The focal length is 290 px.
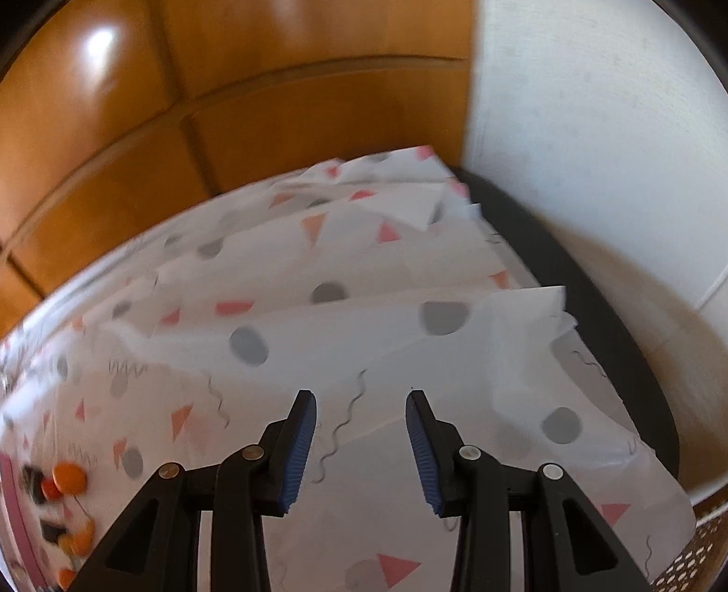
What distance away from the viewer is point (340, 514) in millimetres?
145

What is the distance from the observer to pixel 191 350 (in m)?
0.206

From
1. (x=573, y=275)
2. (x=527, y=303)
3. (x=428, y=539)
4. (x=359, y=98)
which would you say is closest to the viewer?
(x=428, y=539)

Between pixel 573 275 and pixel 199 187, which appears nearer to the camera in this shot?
pixel 573 275

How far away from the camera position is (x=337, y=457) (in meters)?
0.168

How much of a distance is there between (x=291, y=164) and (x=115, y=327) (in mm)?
299

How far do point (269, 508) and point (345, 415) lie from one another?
0.427ft

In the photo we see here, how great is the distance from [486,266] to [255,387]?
0.779 feet

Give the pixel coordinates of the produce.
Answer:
[70,476]

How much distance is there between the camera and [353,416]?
183 millimetres

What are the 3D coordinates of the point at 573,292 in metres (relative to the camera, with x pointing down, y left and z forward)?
(-0.009, -0.225, 0.250)

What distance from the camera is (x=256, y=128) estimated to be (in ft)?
0.963

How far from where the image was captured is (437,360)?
0.595 ft

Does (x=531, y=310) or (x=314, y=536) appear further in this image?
(x=531, y=310)

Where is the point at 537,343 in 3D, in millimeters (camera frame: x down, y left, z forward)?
(31, -125, 177)

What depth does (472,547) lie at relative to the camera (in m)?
0.039

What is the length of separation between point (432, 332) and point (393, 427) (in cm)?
6.9

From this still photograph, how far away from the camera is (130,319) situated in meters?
0.233
